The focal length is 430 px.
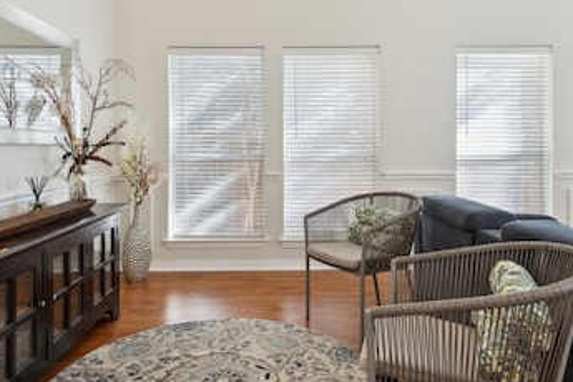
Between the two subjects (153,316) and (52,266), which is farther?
(153,316)

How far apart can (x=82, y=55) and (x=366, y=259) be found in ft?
8.57

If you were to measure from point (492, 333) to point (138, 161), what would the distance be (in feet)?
9.91

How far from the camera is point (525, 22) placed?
3961mm

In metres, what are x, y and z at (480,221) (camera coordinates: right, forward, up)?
(1.02, 2.32, -0.15)

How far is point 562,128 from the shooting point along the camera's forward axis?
4.08m

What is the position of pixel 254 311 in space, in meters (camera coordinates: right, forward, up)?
(-0.23, 3.10, -0.83)

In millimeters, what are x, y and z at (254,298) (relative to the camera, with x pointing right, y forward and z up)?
(-253, 3365, -798)

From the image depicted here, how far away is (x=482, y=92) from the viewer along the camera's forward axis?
4.05 m

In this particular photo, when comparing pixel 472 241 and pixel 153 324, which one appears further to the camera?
pixel 153 324

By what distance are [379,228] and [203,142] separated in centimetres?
207

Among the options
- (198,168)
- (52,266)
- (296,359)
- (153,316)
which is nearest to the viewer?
(52,266)

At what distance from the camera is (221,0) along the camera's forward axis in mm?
3779

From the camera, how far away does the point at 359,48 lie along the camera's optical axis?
3.90 meters

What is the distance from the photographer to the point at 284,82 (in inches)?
154

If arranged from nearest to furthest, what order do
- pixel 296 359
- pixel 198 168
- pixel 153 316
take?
pixel 296 359 → pixel 153 316 → pixel 198 168

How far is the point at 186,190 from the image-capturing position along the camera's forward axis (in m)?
4.00

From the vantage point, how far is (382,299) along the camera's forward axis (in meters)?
3.37

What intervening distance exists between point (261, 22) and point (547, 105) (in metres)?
2.81

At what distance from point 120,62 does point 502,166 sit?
3730mm

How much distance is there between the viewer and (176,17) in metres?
3.79

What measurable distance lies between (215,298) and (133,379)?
1.17 meters

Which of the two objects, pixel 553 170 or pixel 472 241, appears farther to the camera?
pixel 553 170
